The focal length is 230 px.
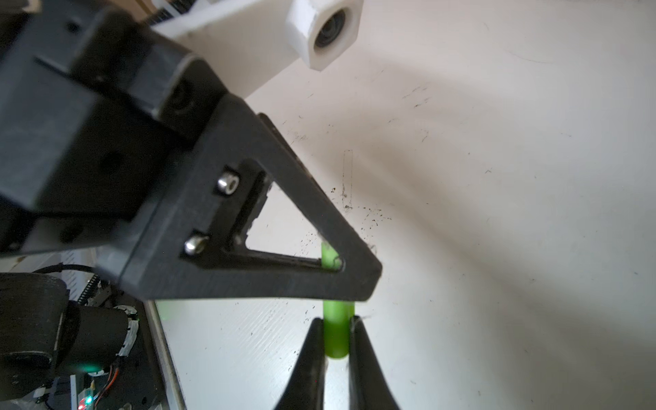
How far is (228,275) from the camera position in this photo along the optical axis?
0.245 feet

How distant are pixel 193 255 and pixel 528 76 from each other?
39.6 cm

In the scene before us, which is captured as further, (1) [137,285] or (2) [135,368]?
(2) [135,368]

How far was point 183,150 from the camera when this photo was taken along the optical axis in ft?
0.222

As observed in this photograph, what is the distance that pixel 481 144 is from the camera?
26.9 centimetres

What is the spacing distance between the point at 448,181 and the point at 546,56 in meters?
0.211

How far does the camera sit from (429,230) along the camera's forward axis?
0.244 metres

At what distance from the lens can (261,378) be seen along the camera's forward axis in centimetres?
23.0

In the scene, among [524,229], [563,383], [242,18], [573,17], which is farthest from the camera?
[573,17]

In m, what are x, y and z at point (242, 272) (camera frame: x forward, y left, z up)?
(0.076, 0.031, -0.023)

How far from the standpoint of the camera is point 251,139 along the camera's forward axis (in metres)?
0.072

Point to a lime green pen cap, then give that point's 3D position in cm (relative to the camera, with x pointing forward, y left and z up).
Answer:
(335,337), at (8.5, 0.0, -4.8)

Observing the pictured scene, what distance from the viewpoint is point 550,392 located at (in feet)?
0.553

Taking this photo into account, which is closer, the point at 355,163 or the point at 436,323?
the point at 436,323

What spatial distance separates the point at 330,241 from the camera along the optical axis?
84 mm

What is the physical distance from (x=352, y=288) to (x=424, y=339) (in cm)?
16.3

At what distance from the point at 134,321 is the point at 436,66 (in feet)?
1.700

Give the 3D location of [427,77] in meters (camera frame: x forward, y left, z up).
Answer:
(0.339, -0.135, 0.169)
